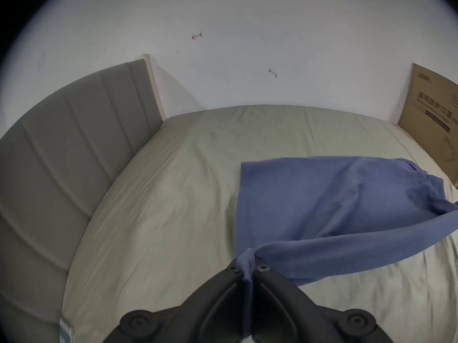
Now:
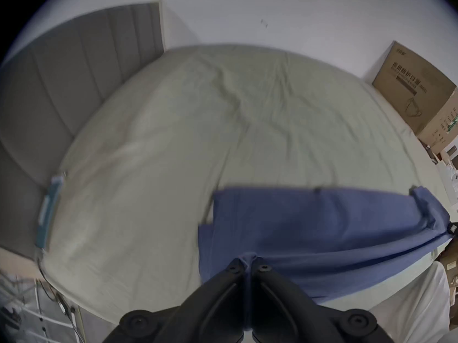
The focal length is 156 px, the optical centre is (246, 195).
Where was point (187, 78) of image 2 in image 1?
[171, 204]
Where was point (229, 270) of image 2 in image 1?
on the gripper
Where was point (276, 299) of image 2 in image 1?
on the gripper
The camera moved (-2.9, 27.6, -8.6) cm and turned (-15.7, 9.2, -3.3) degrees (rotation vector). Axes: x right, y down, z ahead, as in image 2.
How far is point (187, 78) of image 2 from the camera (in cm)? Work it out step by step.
Same point in image 1: (171, 204)
Lens distortion: too large to triangulate
Estimated depth ≈ 35.3 cm
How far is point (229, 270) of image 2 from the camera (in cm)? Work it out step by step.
Same point in image 1: it moves with the camera, so can't triangulate
Estimated depth ≈ 9.0 cm
